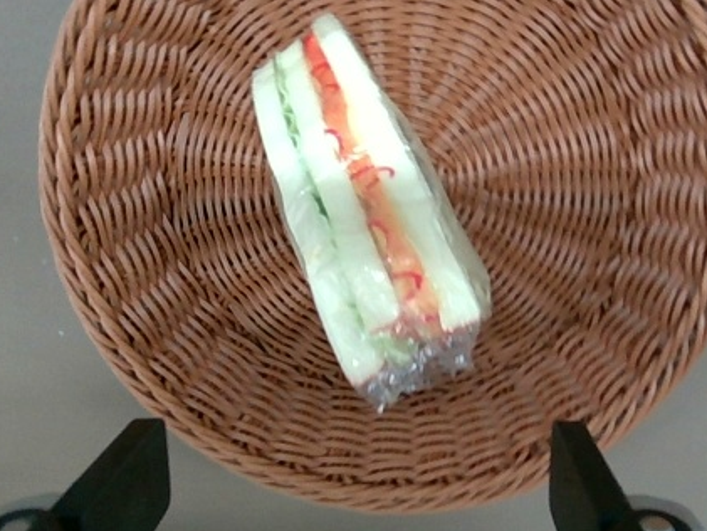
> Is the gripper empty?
Yes, it's holding nothing.
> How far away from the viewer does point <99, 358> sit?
35.6 centimeters.
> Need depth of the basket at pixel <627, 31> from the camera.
26.0 centimeters.
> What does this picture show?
A sandwich in clear plastic wrap lies in a round brown woven basket on a grey surface, with two black gripper fingers at the bottom edge.
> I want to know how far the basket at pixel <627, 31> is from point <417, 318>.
16.1 centimeters.
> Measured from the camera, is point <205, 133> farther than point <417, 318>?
Yes.
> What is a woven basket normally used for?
Holding or carrying things
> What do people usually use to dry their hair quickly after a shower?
A hair dryer
